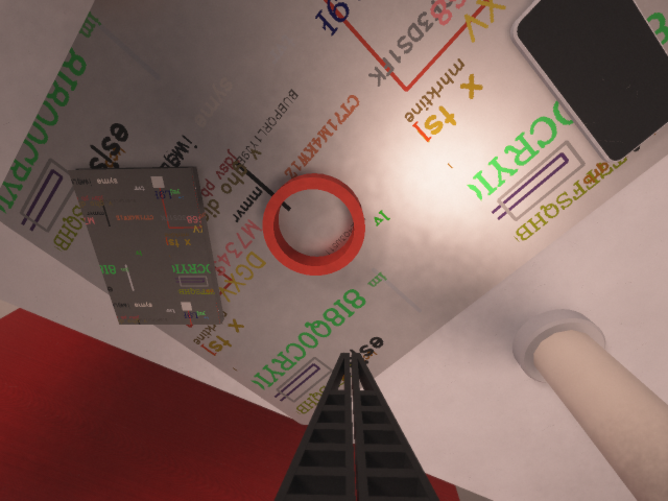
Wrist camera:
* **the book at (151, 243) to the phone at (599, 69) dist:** 42.9 cm
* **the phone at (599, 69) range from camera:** 25.4 cm
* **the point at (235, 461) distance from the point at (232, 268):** 45.0 cm
